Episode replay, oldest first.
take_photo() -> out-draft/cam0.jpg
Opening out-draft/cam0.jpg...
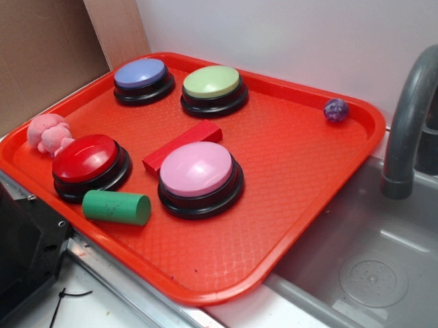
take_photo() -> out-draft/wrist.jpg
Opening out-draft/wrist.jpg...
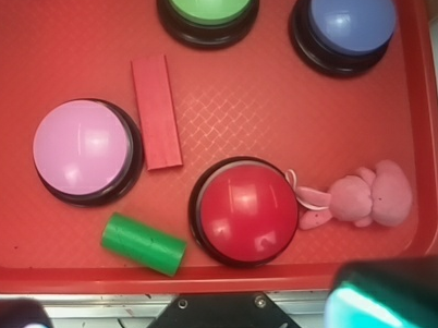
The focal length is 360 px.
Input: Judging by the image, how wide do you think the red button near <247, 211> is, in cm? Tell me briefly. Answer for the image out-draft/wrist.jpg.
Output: Around 8.4 cm across.
